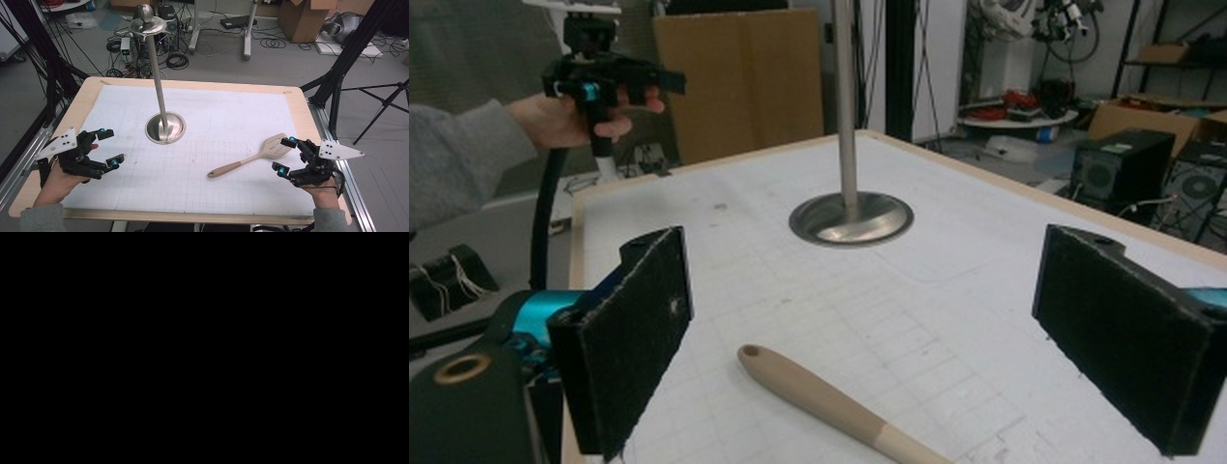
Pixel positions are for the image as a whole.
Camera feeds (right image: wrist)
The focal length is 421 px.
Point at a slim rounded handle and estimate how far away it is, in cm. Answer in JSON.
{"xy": [834, 400], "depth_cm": 25.1}
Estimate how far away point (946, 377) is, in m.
0.278
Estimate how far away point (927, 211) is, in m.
0.501
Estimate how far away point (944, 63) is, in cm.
259.0
